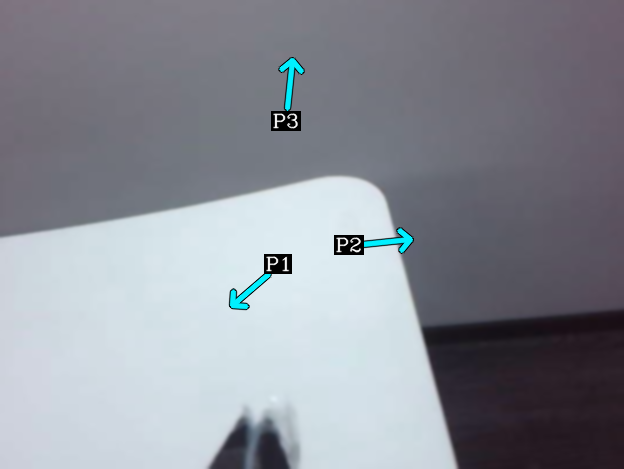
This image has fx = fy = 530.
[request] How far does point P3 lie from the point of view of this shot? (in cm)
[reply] 73.6cm
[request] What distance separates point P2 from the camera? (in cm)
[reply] 96.9cm
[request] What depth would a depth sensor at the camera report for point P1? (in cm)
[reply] 38.4cm
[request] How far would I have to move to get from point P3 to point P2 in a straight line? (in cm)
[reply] 40.4cm
